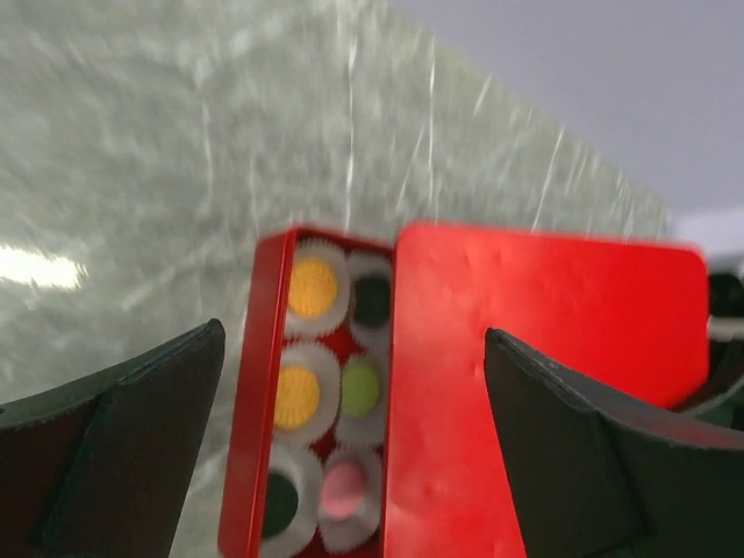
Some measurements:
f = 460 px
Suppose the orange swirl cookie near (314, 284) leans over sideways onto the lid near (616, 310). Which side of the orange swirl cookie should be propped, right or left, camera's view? right
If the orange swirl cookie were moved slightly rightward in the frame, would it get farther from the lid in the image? no
